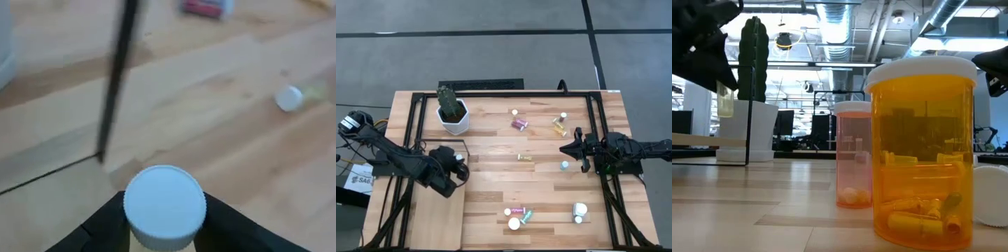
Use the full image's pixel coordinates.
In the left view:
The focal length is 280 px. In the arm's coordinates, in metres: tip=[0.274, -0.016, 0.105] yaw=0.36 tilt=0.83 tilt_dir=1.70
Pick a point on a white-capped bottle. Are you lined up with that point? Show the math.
White-capped bottle: pixel (164, 207)
Where the gripper would land if lowered vertically: (159, 203)
Offset right in the image ≈ -0.007 m
Offset up in the image ≈ -0.008 m
Image right, in the arm's axes = (cos(yaw), sin(yaw)) = (cos(0.36), sin(0.36)) = (0.936, 0.352)
Image up, in the arm's axes = (-sin(yaw), cos(yaw)) = (-0.352, 0.936)
Move = offset right * image right + offset up * image up = -0.007 * (0.936, 0.352) + (-0.008) * (-0.352, 0.936) = (-0.004, -0.010) m
Target = tip + move = (0.274, -0.016) + (-0.004, -0.010) = (0.270, -0.026) m
Distance to move = sqrt((-0.004)^2 + (-0.010)^2) = 0.011 m
Lined up (within 0.02 m)? 0.011 < 0.02, so yes
